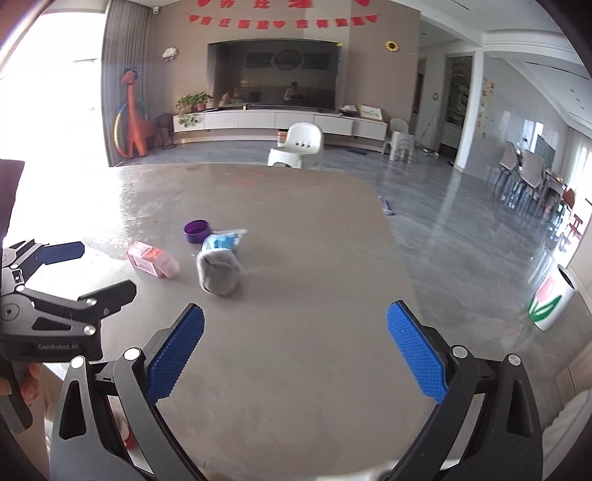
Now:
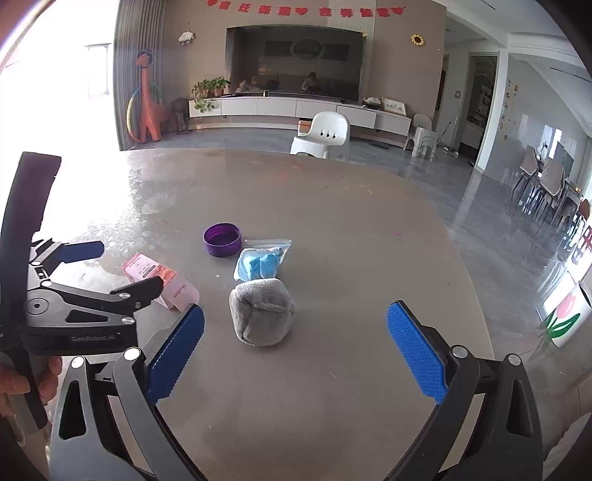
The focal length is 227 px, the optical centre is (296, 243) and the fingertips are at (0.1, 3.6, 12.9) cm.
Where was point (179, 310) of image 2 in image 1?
[165, 277]
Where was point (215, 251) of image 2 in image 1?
[192, 238]
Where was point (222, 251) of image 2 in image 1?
[197, 238]
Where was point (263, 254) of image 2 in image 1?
[223, 236]
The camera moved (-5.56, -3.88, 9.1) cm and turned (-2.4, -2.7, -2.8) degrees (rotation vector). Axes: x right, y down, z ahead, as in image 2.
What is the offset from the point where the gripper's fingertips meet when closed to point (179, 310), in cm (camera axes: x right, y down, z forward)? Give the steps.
Same point in image 1: (165, 277)
Lens distortion: too large to triangulate
Depth by eye ≈ 19.5 cm
Right of the camera ≈ -11.5 cm
Down from the camera ≈ 6.7 cm
Offset = (right, down, depth) - fingertips = (-11.5, 6.7, 19.5) - (0.1, 3.6, 12.9) = (-11.6, 3.1, 6.6) cm
Is that point where the fingertips would close? no
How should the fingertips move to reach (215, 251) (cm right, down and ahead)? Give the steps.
Same point in image 1: (192, 238)
Lens distortion: small
With the camera's turn undone = (192, 238) rotated by (2.4, 2.7, 2.8) degrees = (205, 224)
Parallax in y = 224 - 251 = -27 px
Pixels from centre = 224 - 243 = -19 px
Depth = (focal length * move down - pixels from centre * move ahead) / parallax = (227 * (-3.88) - (-19) * 9.1) / (-27) = (-880.76 - (-172.9)) / (-27) = -707.86 / (-27) = 26.2 cm
Right of the camera ≈ -9.7 cm
Down from the camera ≈ 1.0 cm
Offset = (right, down, depth) - fingertips = (-9.7, 1.0, 26.2) - (0.1, 3.6, 12.9) = (-9.8, -2.6, 13.3) cm
Is that point where the fingertips would close? no
